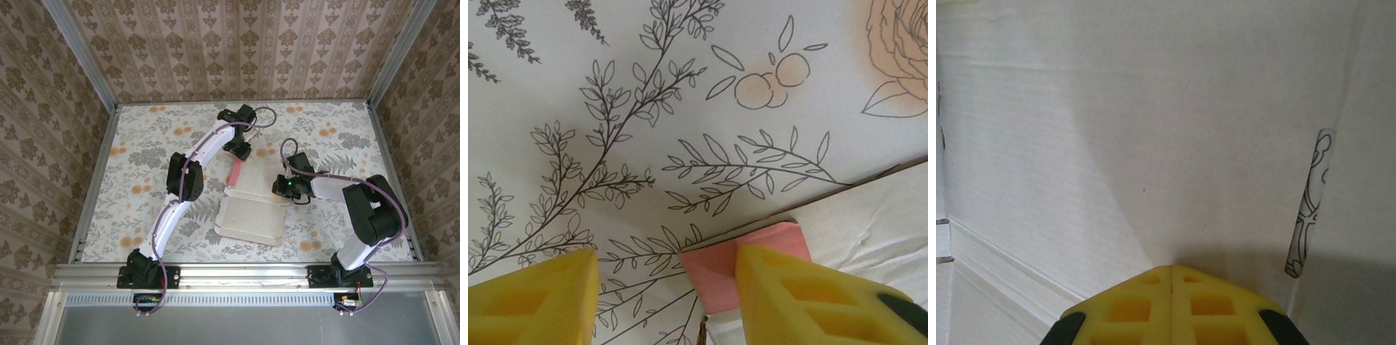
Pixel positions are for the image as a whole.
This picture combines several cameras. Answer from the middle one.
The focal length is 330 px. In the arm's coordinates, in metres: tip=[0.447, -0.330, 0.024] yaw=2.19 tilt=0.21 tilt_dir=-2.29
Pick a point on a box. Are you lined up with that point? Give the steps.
Box: pixel (870, 217)
Spot straight below the gripper: (666, 253)
Error right in the picture: about 0.058 m
Error up in the picture: about 0.012 m
Picture right, in the arm's axes = (cos(yaw), sin(yaw)) = (cos(2.19), sin(2.19)) = (-0.580, 0.814)
Picture up, in the arm's axes = (-sin(yaw), cos(yaw)) = (-0.814, -0.580)
Move = error right * picture right + error up * picture up = 0.058 * (-0.580, 0.814) + 0.012 * (-0.814, -0.580) = (-0.043, 0.040) m
Target = tip + move = (0.447, -0.330) + (-0.043, 0.040) = (0.404, -0.290) m
Distance to move = sqrt((-0.043)^2 + 0.040^2) = 0.059 m
Lined up (within 0.02 m)? 0.059 >= 0.02, so no
